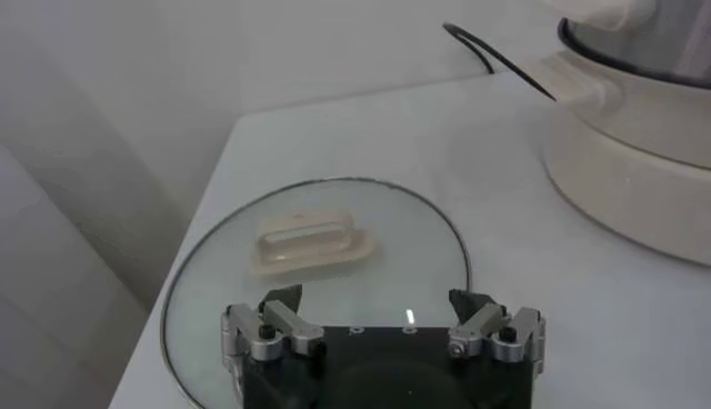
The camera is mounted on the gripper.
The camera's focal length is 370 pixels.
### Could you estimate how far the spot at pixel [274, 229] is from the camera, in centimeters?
29.8 centimeters.

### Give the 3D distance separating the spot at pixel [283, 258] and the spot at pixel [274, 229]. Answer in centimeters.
2.7 centimeters.

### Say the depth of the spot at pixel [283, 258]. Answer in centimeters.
30.8 centimeters.

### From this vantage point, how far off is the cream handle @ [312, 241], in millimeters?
307 millimeters.

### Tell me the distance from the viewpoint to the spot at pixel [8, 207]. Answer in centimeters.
46.8 centimeters.

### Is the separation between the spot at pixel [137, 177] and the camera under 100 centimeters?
Yes.

